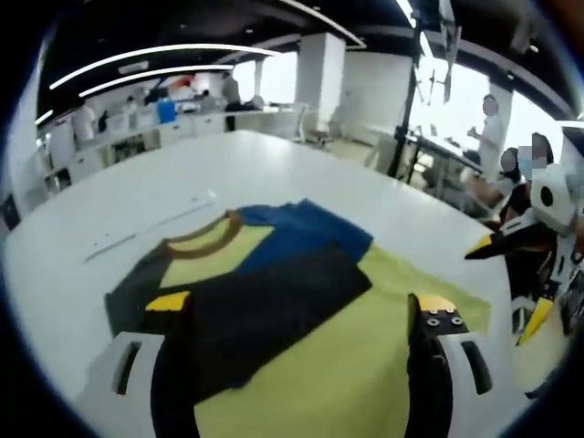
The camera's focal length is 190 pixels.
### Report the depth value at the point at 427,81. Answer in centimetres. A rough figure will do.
106

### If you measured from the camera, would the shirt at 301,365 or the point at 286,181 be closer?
shirt at 301,365

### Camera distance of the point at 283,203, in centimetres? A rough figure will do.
35

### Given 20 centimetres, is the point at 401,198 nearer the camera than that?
no

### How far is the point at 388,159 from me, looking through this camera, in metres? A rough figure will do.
1.79

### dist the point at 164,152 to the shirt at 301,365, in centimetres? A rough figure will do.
79

